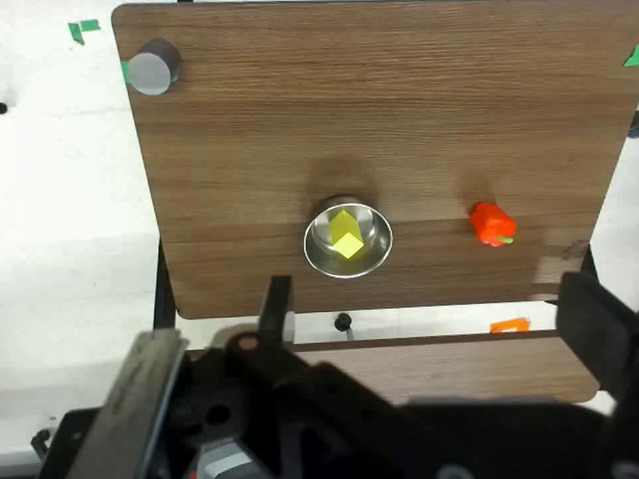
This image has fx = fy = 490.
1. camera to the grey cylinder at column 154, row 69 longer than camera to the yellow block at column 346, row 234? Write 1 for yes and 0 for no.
0
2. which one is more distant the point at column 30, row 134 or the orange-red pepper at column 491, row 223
point at column 30, row 134
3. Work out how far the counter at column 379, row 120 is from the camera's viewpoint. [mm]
609
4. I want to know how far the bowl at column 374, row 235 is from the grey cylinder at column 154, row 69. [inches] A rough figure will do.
14
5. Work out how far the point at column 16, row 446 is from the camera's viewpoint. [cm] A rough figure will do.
213
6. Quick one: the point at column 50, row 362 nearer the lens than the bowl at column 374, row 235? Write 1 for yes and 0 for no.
0
